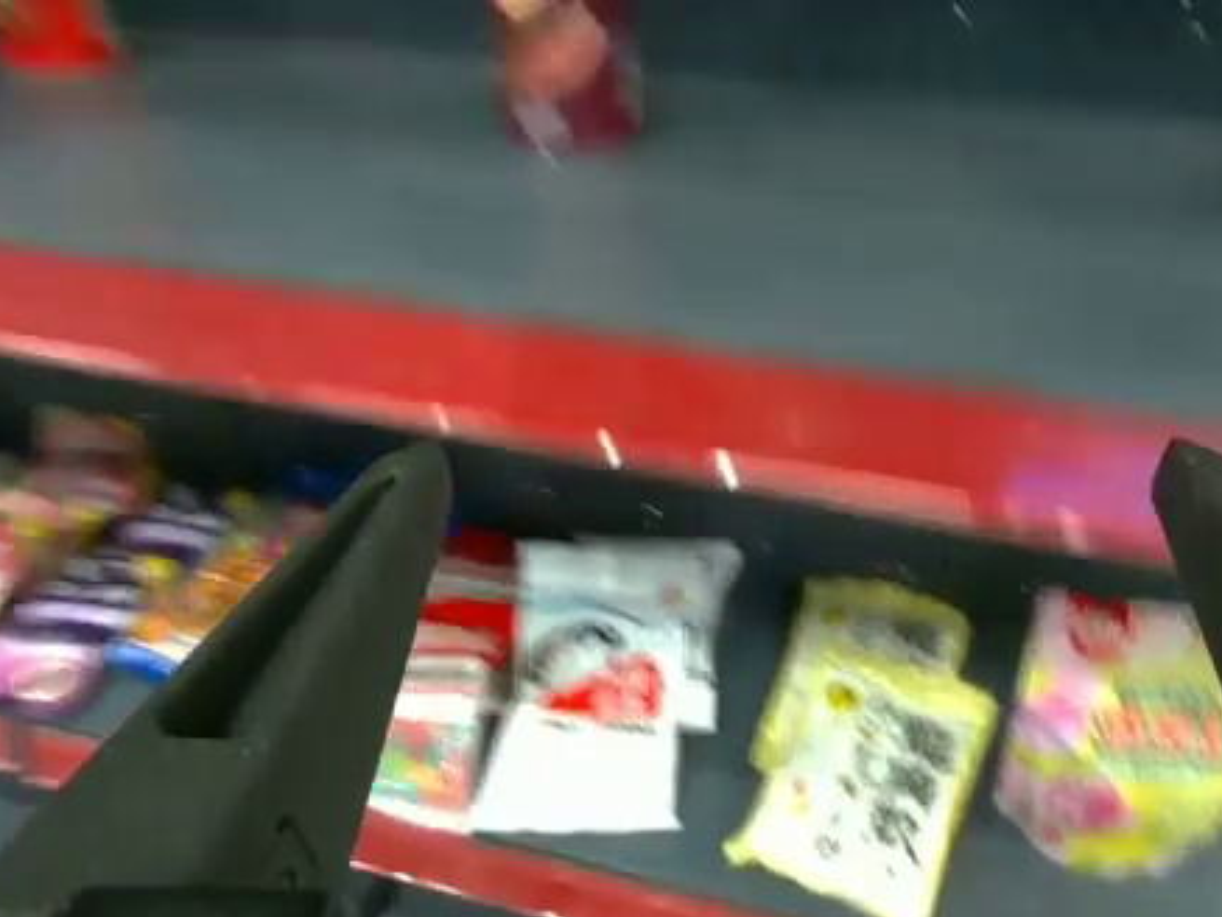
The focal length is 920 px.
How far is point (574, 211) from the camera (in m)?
0.38
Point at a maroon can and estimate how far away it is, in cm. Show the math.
Position in the image: (571, 71)
Edge pixels: (500, 80), (639, 63)
Span in pixels = √((639 - 500)² + (80 - 63)²) = 140 px
Real span ≈ 6.2 cm
Depth = focal length · real span / span in pixels = 920 · 6.2 / 140 = 40.7 cm
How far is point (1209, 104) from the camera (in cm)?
46.4
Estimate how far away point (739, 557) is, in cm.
76.1
